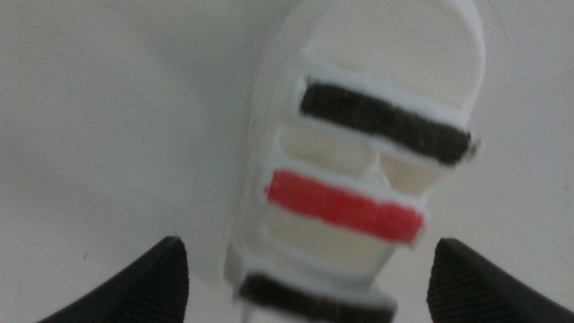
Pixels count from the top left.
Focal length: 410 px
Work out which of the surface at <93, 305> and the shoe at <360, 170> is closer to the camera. surface at <93, 305>
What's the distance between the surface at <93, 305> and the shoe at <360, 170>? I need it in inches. 3
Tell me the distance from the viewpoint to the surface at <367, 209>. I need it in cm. 11
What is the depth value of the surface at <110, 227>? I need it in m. 0.18
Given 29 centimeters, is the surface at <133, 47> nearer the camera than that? Yes.
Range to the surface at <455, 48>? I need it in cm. 11
